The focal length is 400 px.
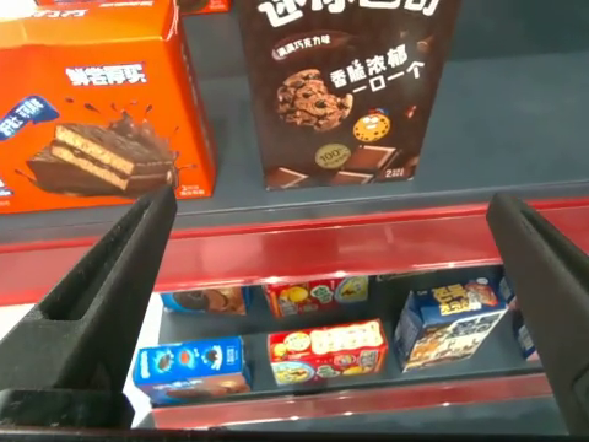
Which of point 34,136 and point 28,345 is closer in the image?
point 28,345

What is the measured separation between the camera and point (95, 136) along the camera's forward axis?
18.8cm

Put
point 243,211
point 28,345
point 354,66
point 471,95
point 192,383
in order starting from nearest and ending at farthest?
point 28,345
point 354,66
point 243,211
point 471,95
point 192,383

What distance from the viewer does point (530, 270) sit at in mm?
99

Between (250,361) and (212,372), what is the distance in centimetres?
8.2

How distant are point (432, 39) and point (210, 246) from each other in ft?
0.47

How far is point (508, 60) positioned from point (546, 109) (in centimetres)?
5.9

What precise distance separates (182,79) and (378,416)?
1.701ft

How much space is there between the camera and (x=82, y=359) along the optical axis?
7.4 cm

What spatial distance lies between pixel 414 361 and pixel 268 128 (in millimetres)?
424

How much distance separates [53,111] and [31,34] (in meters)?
0.03

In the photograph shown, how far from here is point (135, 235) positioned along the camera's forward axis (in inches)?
3.94

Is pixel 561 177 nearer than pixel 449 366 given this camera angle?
Yes

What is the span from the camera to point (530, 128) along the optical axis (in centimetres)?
25.9

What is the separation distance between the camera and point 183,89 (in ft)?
0.57

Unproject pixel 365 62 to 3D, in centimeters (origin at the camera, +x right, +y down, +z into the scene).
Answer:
(2.8, -6.4, 16.3)

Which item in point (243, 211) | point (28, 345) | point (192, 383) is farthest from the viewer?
point (192, 383)

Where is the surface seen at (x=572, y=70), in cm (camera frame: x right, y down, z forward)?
(20.7, -11.2, 29.9)

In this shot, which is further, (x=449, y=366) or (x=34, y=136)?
(x=449, y=366)

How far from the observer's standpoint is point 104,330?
8.2 centimetres

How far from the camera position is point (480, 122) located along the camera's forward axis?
0.858ft

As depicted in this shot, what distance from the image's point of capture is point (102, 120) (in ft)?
0.59

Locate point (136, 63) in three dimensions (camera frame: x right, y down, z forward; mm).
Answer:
(-62, -62, 160)
